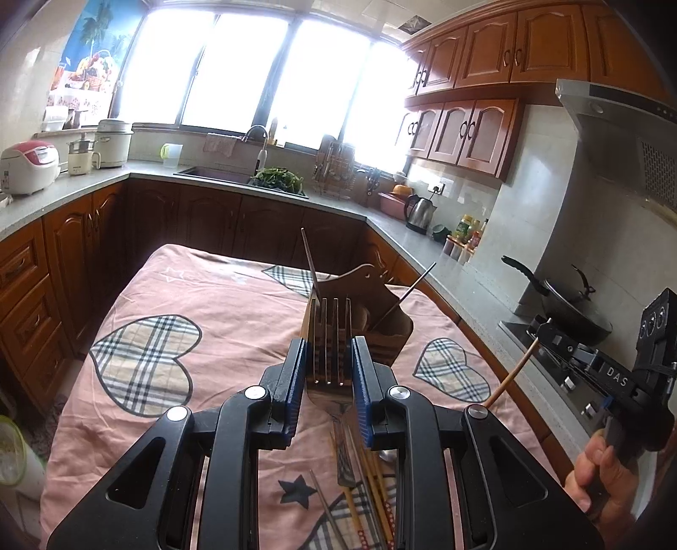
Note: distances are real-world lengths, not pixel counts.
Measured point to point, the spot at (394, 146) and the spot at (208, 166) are 4.6 ft apart.
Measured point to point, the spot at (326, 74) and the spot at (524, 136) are 5.3 ft apart.
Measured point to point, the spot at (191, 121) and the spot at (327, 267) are 5.2 ft apart.
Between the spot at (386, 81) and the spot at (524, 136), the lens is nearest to the spot at (524, 136).
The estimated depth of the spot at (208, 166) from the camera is 5.3 ft.
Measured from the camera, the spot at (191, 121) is 5.3 ft away.
